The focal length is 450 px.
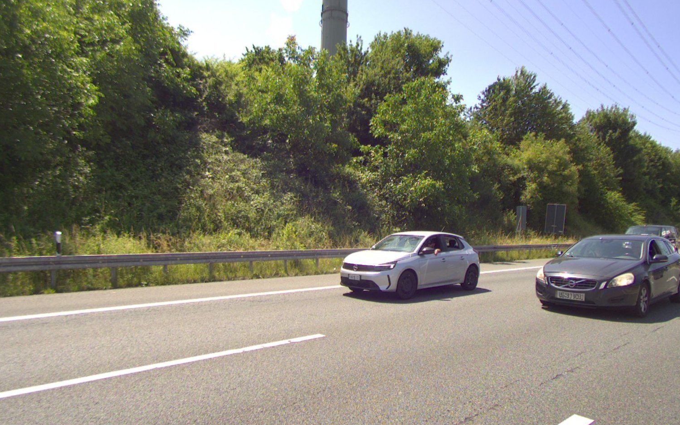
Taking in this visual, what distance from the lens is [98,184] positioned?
15905mm

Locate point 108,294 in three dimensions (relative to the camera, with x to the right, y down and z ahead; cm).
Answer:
(-512, 174, 977)

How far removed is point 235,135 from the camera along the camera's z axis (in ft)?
77.3

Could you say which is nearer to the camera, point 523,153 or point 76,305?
point 76,305

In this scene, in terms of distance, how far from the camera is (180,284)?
11.7 m

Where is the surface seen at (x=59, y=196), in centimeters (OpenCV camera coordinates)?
(-921, -49, 1458)

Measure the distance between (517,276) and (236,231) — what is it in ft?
32.7

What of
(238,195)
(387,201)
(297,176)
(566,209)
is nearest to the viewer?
(238,195)

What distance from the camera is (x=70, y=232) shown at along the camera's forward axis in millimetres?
13318

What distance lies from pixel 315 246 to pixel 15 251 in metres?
9.22

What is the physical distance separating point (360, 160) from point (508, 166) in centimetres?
1446

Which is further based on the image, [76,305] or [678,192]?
[678,192]

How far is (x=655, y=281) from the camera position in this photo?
8.39 metres

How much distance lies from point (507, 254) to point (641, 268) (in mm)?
16911

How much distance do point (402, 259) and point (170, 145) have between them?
13913 millimetres

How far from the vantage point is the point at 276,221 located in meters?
18.1

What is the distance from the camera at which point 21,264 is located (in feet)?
32.8

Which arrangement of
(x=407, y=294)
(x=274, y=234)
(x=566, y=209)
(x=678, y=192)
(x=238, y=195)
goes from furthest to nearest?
(x=678, y=192)
(x=566, y=209)
(x=238, y=195)
(x=274, y=234)
(x=407, y=294)

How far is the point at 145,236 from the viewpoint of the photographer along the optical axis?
14385mm

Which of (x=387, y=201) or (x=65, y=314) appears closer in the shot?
(x=65, y=314)

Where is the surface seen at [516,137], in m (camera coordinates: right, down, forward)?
(16.47, -6.73, 42.58)

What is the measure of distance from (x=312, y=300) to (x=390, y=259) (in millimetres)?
1861

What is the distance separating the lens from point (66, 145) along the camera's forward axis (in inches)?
688
